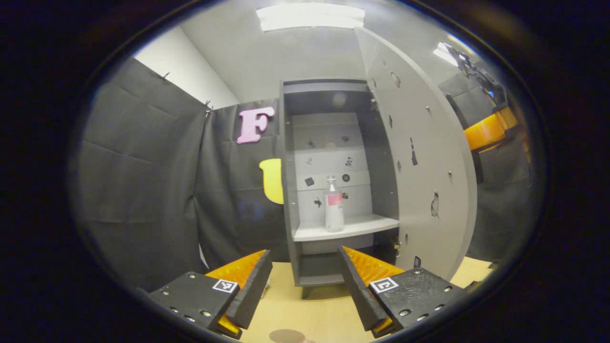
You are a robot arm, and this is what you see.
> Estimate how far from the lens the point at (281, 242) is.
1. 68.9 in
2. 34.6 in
2
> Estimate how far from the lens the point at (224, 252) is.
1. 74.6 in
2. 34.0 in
2
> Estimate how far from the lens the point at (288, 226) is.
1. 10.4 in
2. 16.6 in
2
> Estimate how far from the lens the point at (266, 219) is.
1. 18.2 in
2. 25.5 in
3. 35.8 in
3
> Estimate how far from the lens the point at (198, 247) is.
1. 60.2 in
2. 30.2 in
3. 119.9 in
2
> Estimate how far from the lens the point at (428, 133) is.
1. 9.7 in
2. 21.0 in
1
